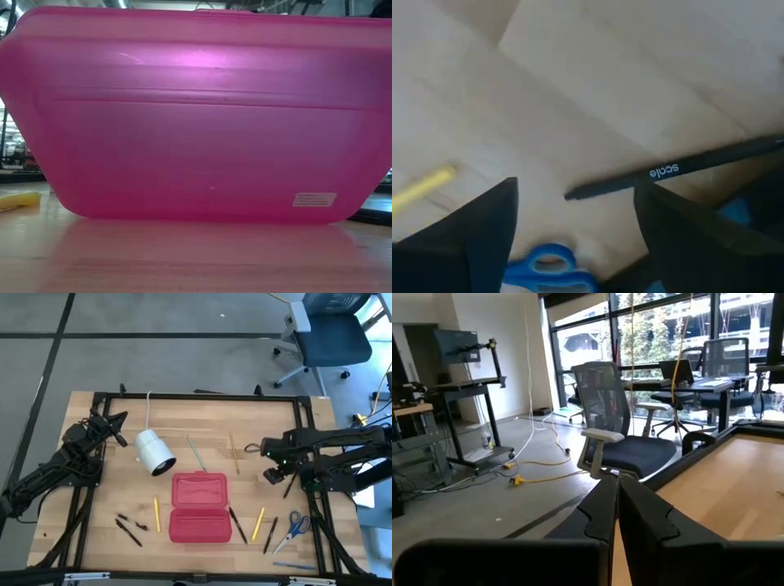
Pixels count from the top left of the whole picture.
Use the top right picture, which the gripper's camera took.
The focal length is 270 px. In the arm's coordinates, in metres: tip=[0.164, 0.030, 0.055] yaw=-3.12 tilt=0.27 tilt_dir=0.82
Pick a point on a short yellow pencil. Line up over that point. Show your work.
Short yellow pencil: at (406, 195)
Spot straight below the gripper: (589, 123)
Gap right in the image ≈ -0.143 m
Gap up in the image ≈ -0.075 m
Image right, in the arm's axes = (cos(yaw), sin(yaw)) = (cos(-3.12), sin(-3.12)) = (-1.000, -0.022)
Image up, in the arm's axes = (-sin(yaw), cos(yaw)) = (0.022, -1.000)
Move = gap right × image right + gap up × image up = -0.143 × (-1.000, -0.022) + (-0.075) × (0.022, -1.000) = (0.141, 0.078) m
Goal = tip + move = (0.164, 0.030) + (0.141, 0.078) = (0.305, 0.108) m
Length of the move = √(0.141² + 0.078²) = 0.161 m
Lined up before moving (within 0.02 m)? 0.161 ≥ 0.02, so no
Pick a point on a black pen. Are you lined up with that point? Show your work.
Black pen: at (676, 169)
Spot straight below the gripper: (589, 123)
Gap right in the image ≈ 0.056 m
Gap up in the image ≈ -0.026 m
Image right, in the arm's axes = (cos(yaw), sin(yaw)) = (cos(-3.12), sin(-3.12)) = (-1.000, -0.022)
Image up, in the arm's axes = (-sin(yaw), cos(yaw)) = (0.022, -1.000)
Move = gap right × image right + gap up × image up = 0.056 × (-1.000, -0.022) + (-0.026) × (0.022, -1.000) = (-0.057, 0.025) m
Goal = tip + move = (0.164, 0.030) + (-0.057, 0.025) = (0.107, 0.055) m
Length of the move = √((-0.057)² + 0.025²) = 0.062 m
Lined up (within 0.02 m)? 0.062 ≥ 0.02, so no
